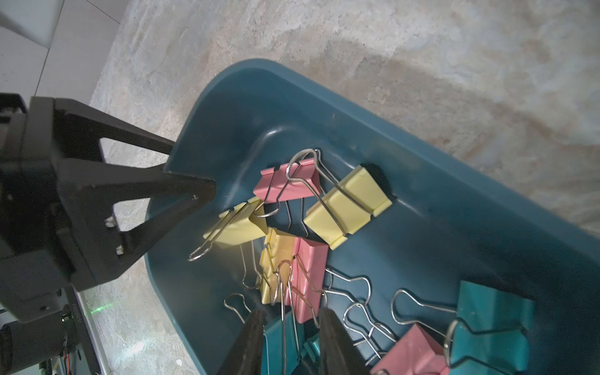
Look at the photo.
### Claim one: the teal clip near 486,344 sits left of the yellow binder clip near 355,201. Claim two: the teal clip near 486,344 sits right of the yellow binder clip near 355,201. Which claim is false, the first claim or the second claim?
the first claim

### Taking the top-left corner as the origin, which would have the minimum y pixel coordinate, the yellow binder clip near 355,201 or the teal clip near 486,344?
the yellow binder clip

### Sweeping the yellow binder clip near 355,201 farther from the teal clip near 486,344: fingers go on which side of the yellow binder clip near 355,201, left or right, in the camera view?
right

### If the items were listed from top to bottom as they appear in the image, would the yellow binder clip near 355,201 come before the teal clip near 486,344?
yes

